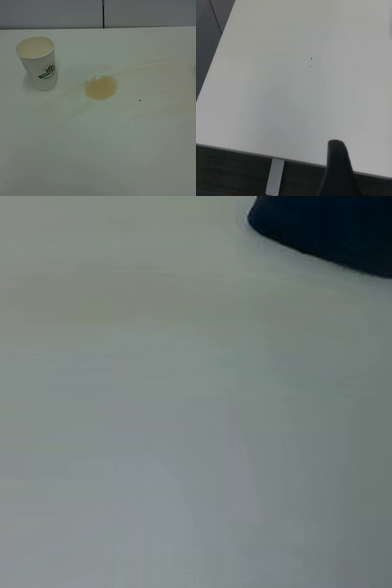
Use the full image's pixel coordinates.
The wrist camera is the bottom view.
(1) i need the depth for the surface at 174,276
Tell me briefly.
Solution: Depth: 53.4 cm.
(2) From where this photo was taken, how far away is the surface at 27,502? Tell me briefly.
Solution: 50.6 cm or so.
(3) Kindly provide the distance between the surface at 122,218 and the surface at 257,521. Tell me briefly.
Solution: Around 15.3 cm.
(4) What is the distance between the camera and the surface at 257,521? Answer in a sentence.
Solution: The surface at 257,521 sits about 50.5 cm away.
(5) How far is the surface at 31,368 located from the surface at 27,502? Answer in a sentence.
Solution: It's about 6.0 cm.
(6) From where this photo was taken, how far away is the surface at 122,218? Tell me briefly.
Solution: 54.1 cm, roughly.
